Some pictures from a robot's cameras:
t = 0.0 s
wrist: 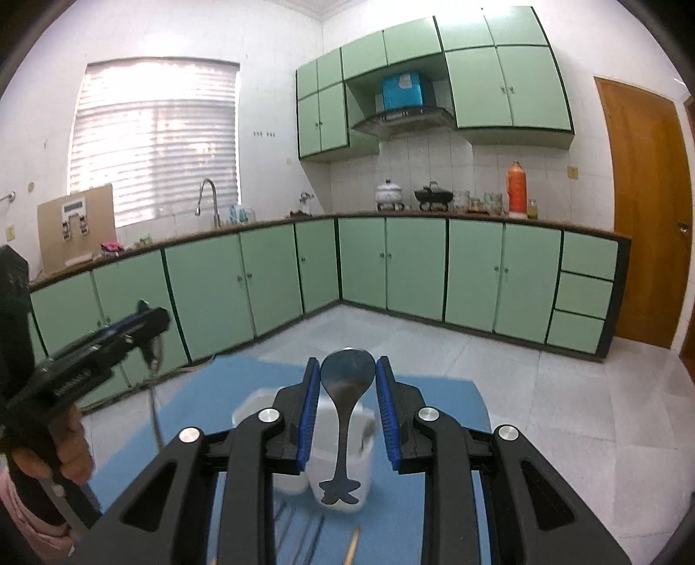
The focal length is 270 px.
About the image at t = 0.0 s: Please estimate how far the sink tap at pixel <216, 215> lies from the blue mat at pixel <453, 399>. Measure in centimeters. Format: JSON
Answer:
{"value_cm": 191.7}
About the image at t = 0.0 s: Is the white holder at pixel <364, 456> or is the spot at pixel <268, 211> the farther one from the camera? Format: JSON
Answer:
{"value": "spot at pixel <268, 211>"}
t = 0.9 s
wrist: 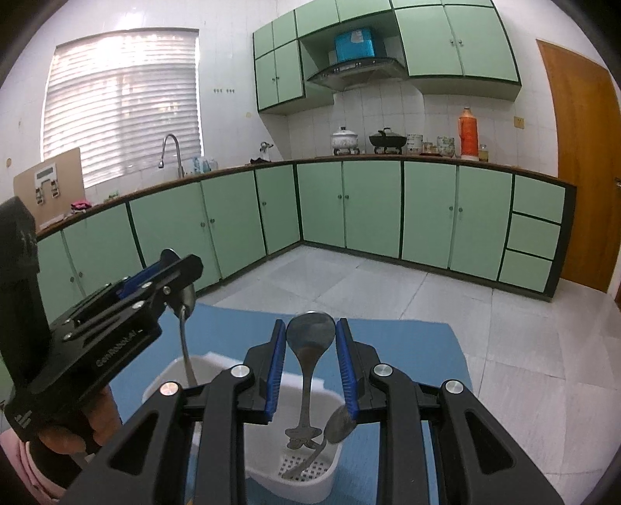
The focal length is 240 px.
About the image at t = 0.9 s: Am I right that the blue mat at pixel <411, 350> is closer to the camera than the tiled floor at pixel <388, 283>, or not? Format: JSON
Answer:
{"value": true}
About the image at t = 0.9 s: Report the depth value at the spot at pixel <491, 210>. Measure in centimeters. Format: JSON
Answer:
{"value_cm": 108.8}
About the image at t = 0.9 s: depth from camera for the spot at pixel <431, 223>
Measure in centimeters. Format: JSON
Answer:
{"value_cm": 139.1}
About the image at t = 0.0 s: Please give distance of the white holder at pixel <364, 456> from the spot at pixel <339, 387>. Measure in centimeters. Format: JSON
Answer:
{"value_cm": 14.1}
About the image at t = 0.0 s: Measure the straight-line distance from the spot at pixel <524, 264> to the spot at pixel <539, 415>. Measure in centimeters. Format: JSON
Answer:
{"value_cm": 84.3}
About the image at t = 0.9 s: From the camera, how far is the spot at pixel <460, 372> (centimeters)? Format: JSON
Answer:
{"value_cm": 25.7}
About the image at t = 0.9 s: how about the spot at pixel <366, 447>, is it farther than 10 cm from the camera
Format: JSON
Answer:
{"value": true}
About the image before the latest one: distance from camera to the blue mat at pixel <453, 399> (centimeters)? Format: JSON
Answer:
{"value_cm": 42.3}
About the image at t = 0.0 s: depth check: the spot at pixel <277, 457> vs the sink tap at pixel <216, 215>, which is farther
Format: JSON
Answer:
{"value": "sink tap at pixel <216, 215>"}
